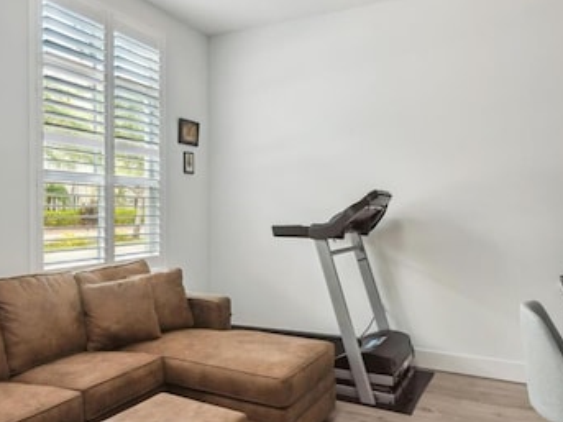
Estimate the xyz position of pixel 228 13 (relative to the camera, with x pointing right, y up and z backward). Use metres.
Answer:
(-0.49, 1.80, -4.37)

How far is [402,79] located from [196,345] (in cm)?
270

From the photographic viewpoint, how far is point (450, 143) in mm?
3890

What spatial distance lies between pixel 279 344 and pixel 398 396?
38.6 inches

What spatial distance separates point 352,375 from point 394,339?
538mm

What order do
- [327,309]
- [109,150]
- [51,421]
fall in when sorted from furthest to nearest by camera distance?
[327,309] → [109,150] → [51,421]

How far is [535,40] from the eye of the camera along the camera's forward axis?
11.9ft

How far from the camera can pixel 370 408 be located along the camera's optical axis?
3.19 meters

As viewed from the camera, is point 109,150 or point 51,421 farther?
point 109,150

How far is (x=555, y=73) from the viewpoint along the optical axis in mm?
3585

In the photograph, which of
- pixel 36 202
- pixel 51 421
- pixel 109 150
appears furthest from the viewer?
pixel 109 150

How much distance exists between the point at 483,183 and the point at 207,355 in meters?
2.48

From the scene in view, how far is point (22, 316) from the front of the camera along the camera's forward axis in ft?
8.25

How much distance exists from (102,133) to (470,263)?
301 cm

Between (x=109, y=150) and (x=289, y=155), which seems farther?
(x=289, y=155)

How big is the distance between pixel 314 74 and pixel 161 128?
4.83ft

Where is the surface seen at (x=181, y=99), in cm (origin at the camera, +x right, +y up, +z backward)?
(-96, 106, -454)

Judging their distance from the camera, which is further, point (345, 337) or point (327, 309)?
point (327, 309)

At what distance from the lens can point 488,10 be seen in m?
3.77

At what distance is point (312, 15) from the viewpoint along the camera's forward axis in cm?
439

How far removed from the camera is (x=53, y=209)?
3.18 metres

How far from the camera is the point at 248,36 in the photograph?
473 centimetres

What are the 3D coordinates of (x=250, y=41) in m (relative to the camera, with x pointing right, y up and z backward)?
(-0.32, 1.66, -4.72)
